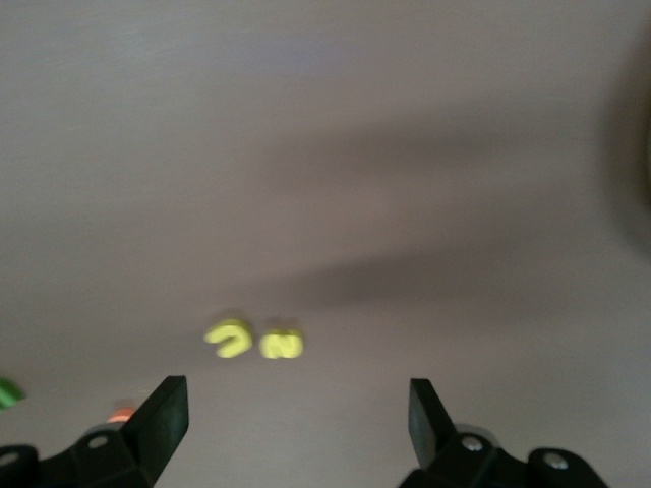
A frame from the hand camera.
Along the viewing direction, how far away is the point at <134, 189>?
23.2 centimeters
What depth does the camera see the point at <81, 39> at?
20.2 centimeters
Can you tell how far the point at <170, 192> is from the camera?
23.4 centimeters
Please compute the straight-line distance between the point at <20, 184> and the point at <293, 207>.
16.0 centimeters
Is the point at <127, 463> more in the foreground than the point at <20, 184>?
yep
